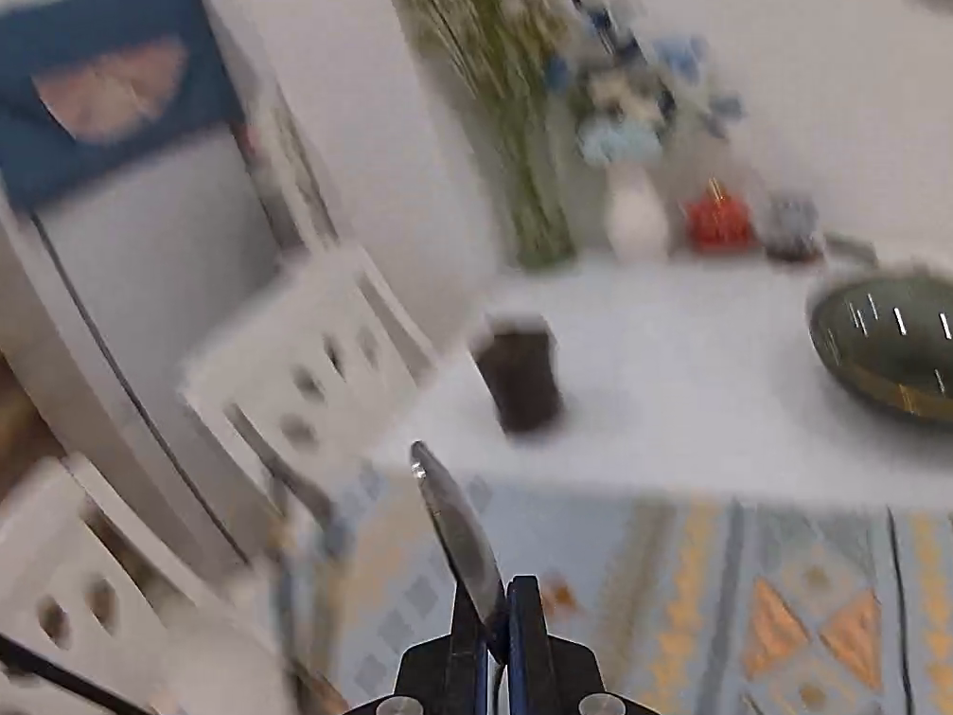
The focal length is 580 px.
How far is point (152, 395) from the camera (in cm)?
94.6
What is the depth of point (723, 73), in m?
0.656
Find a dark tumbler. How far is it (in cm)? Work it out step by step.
Location: (521, 377)
Edges: (507, 317), (527, 433)
Size in the image = √((527 - 507)² + (433 - 317)²) = 118 px
Actual size ≈ 11.6 cm
Distance from the camera = focal length × actual size / size in the image = 580 × 11.6 / 118 = 57.0 cm
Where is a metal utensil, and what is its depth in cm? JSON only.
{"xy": [457, 522], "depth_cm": 12.1}
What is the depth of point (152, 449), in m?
0.957
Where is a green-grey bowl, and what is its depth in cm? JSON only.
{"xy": [930, 352], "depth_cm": 46.6}
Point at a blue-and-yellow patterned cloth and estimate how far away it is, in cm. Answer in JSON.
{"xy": [811, 609], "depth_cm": 34.6}
